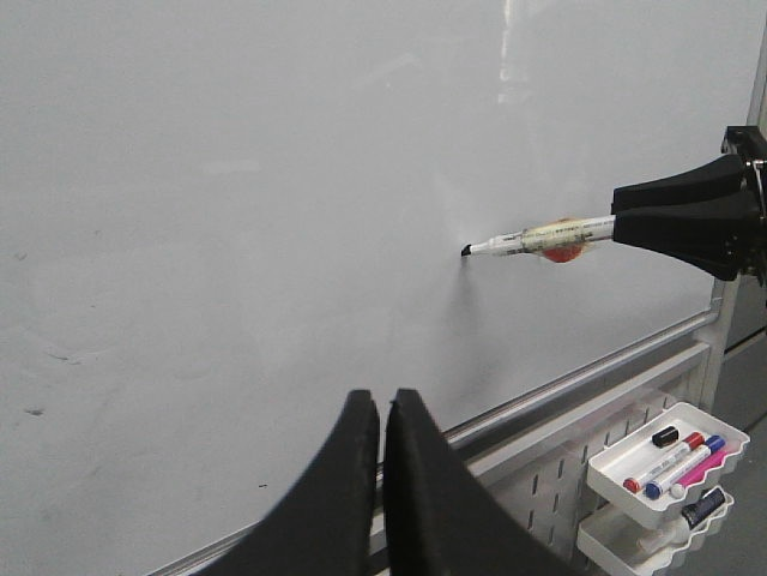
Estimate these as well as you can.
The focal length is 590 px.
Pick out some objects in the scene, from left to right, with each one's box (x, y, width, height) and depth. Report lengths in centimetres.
whiteboard: [0, 0, 765, 576]; 30.0 cm
white plastic tray: [576, 491, 159, 85]; 65.6 cm
white plastic tray: [586, 402, 164, 126]; 63.7 cm
black marker cap: [652, 426, 28, 22]; 70.0 cm
pink marker: [670, 450, 60, 48]; 63.7 cm

